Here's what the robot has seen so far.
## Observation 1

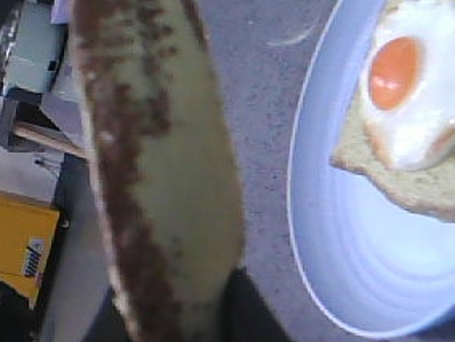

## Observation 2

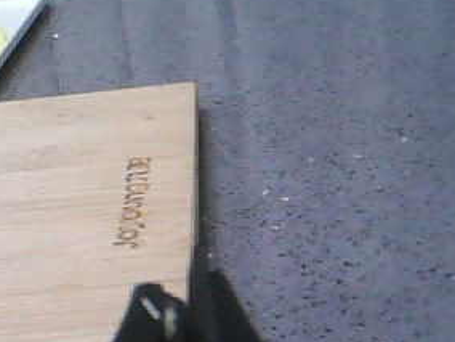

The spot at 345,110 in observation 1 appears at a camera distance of 19.2 inches.
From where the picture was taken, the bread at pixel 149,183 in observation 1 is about 3.5 inches away.
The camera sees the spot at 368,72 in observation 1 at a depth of 16.3 inches.
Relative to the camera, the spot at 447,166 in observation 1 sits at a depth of 13.9 inches.
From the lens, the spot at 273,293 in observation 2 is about 10.7 inches away.
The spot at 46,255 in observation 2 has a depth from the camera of 10.8 inches.
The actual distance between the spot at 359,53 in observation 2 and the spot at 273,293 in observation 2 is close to 9.4 inches.
